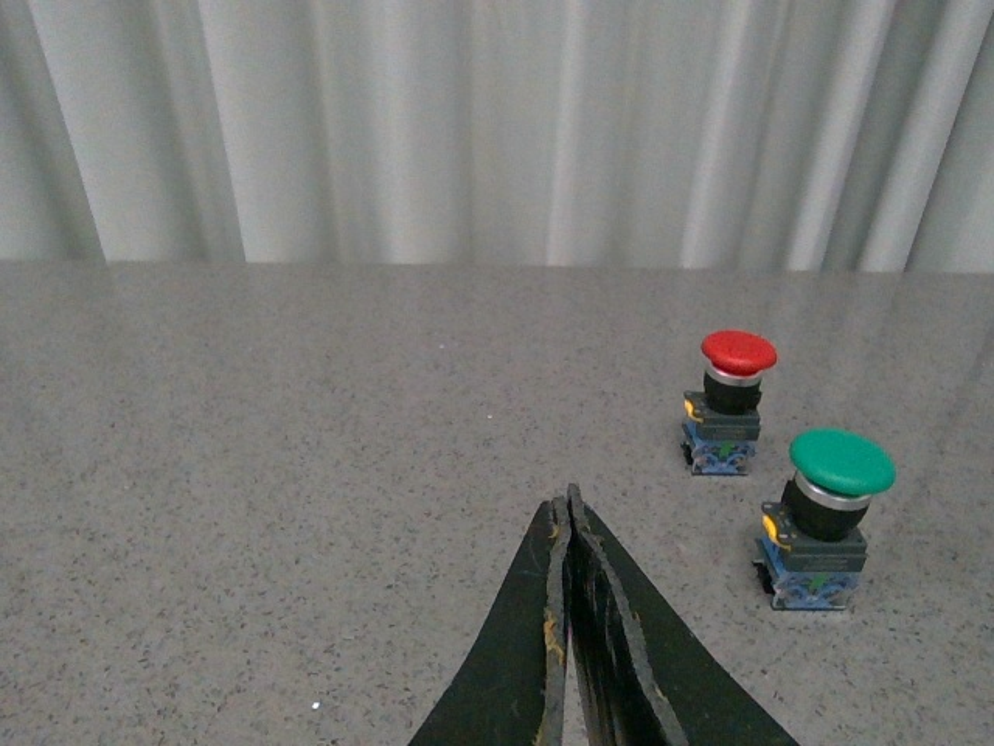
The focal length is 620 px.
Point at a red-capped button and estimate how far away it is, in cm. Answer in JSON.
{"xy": [740, 353], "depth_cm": 31.7}
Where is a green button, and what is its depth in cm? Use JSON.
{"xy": [844, 462], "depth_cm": 23.7}
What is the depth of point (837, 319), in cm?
54.3
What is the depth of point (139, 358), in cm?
47.1
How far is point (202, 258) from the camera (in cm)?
68.4
